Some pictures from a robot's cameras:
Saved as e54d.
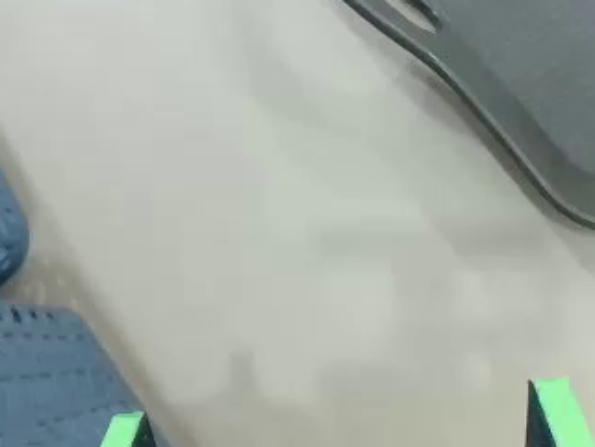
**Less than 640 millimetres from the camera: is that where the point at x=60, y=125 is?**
yep

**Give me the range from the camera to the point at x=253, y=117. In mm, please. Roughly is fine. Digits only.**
261

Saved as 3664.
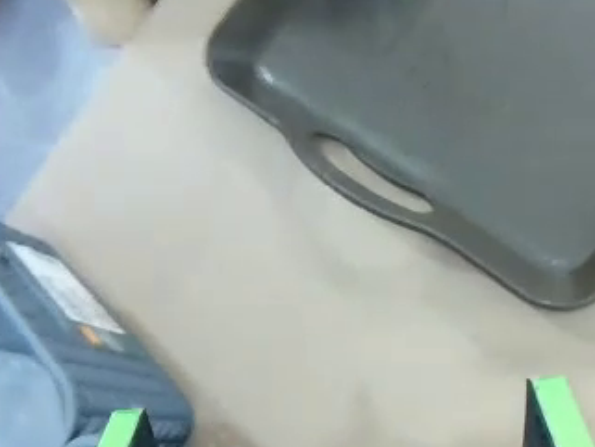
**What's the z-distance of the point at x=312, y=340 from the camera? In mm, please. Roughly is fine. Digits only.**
383

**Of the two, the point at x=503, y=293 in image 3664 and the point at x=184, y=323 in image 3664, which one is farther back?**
point at x=184, y=323 in image 3664

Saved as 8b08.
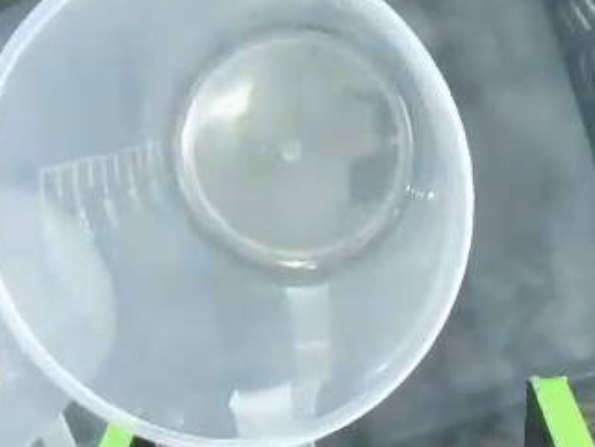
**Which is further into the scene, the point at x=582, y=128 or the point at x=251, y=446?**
point at x=582, y=128

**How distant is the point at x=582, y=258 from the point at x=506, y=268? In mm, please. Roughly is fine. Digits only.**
28

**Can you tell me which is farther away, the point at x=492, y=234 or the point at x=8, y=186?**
point at x=492, y=234

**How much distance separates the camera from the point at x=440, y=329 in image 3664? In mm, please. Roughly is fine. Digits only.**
358

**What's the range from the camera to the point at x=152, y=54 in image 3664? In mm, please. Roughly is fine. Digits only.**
480

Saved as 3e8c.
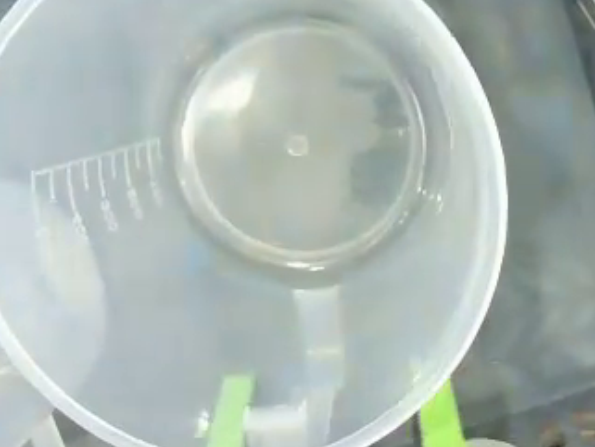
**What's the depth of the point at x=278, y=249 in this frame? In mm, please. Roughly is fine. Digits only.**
207

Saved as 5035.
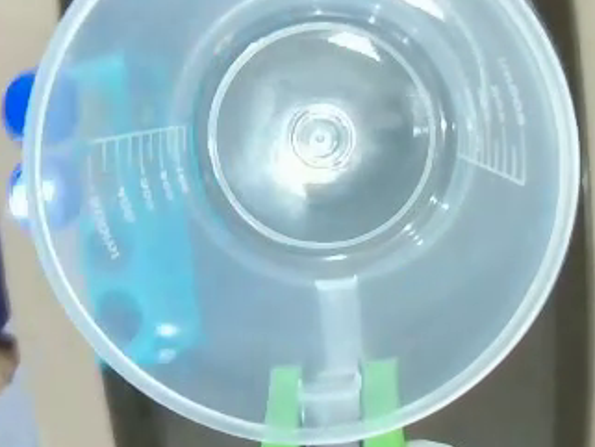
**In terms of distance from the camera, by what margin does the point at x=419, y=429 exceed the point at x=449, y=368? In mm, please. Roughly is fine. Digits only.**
262

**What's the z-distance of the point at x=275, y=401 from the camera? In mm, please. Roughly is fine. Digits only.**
127

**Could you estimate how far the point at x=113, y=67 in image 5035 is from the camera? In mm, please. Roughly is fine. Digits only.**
120

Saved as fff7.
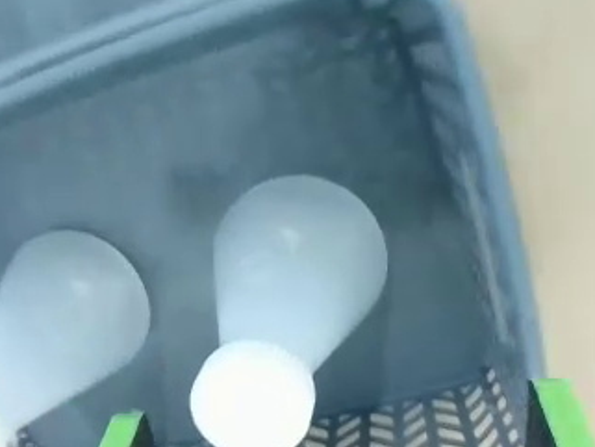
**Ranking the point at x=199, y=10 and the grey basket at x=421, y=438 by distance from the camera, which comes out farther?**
grey basket at x=421, y=438

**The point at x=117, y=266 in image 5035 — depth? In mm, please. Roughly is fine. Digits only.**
132

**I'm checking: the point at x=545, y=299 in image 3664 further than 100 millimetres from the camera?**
yep

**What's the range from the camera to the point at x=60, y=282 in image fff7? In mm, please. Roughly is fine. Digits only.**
303

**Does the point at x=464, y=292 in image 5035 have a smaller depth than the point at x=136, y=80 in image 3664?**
yep

